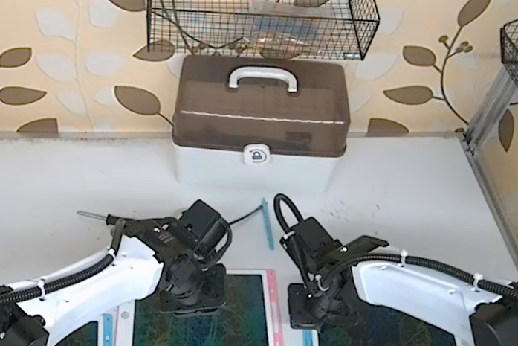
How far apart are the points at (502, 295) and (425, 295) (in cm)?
7.5
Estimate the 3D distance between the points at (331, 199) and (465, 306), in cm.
60.9
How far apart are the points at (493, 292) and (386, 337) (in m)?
0.44
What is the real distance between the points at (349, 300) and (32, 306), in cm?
39.7
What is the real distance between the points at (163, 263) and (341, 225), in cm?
57.5
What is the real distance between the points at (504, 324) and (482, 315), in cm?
1.9
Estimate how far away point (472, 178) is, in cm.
116.0
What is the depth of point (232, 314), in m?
0.96
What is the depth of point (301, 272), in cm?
75.8
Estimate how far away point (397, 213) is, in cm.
110.2
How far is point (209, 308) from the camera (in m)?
0.78
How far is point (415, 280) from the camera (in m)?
0.59
